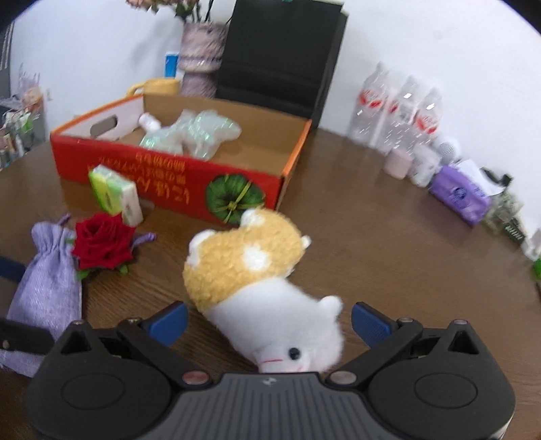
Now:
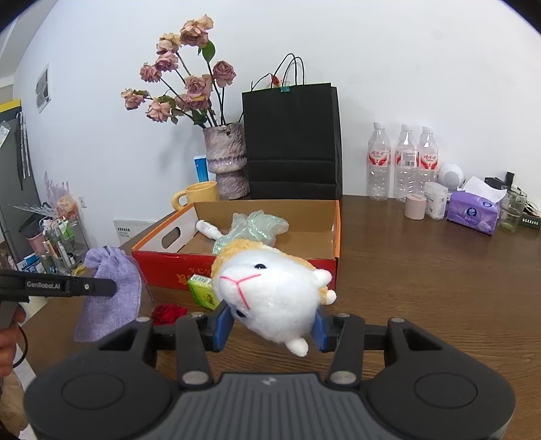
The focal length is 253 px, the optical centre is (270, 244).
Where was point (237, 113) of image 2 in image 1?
[226, 16]
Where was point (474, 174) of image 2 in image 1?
[472, 158]
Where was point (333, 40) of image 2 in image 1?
out of view
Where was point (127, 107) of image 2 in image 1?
out of view
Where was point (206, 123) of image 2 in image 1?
[189, 17]
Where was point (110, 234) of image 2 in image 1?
hidden
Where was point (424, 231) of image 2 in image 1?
[400, 192]
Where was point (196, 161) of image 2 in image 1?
[168, 58]
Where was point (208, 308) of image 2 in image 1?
[106, 210]
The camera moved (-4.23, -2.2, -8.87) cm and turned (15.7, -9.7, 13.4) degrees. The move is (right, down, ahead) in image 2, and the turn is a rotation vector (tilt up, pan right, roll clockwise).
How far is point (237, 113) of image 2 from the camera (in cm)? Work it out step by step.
Match in image 1: (226, 16)
Lens distortion: too large to triangulate
Estimated depth ≈ 74.8 cm
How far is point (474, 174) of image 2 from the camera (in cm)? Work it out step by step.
Match in image 1: (472, 158)
Lens distortion: too large to triangulate
Estimated depth ≈ 54.8 cm
